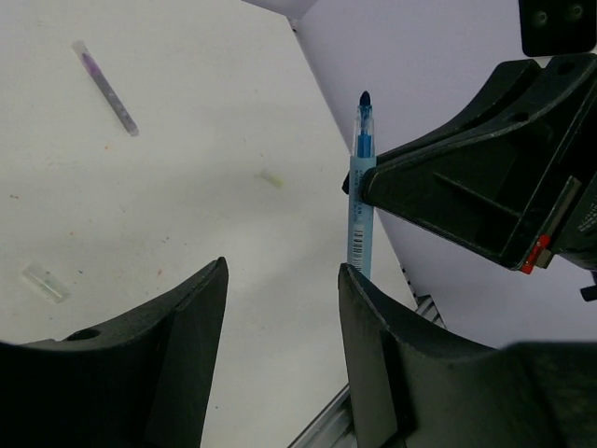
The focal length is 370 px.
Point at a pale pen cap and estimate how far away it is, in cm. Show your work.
Position in the image: (46, 283)
Opposite edges: (26, 267), (63, 301)
Apparent size = √((63 - 26)² + (301 - 267)²) = 50 px
Actual size ≈ 4.2 cm
Distance from the camera = focal length · actual size / apparent size = 370 · 4.2 / 50 = 31.1 cm
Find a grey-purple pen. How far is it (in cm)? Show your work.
Position in the image: (107, 86)
Opposite edges: (75, 42), (135, 135)
Apparent size = √((135 - 75)² + (135 - 42)²) = 111 px
Actual size ≈ 12.7 cm
Distance from the camera = focal length · actual size / apparent size = 370 · 12.7 / 111 = 42.3 cm
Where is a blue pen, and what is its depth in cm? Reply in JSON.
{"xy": [356, 201], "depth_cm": 15.5}
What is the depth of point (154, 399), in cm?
7.4
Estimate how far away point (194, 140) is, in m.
0.496
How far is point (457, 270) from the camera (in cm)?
75.8
